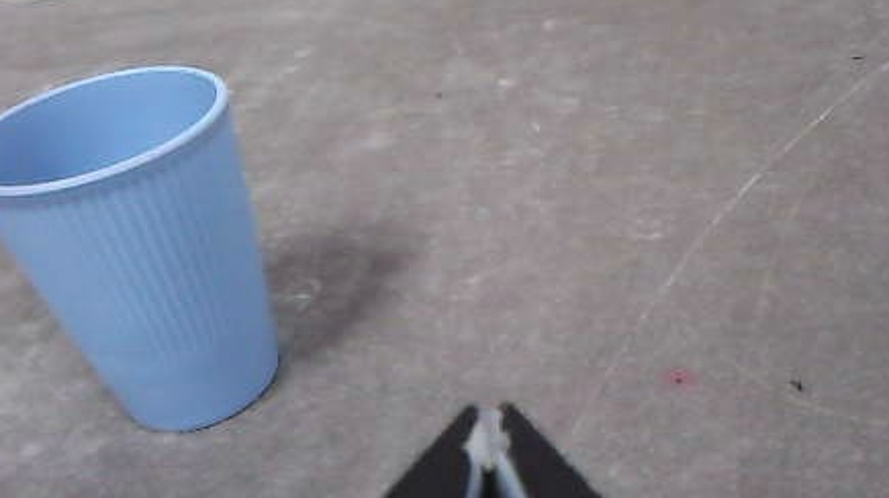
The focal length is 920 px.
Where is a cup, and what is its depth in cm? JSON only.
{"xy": [109, 182], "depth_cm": 25.3}
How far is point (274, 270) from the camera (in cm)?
39.3
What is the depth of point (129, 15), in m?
0.734
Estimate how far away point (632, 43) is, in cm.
53.1
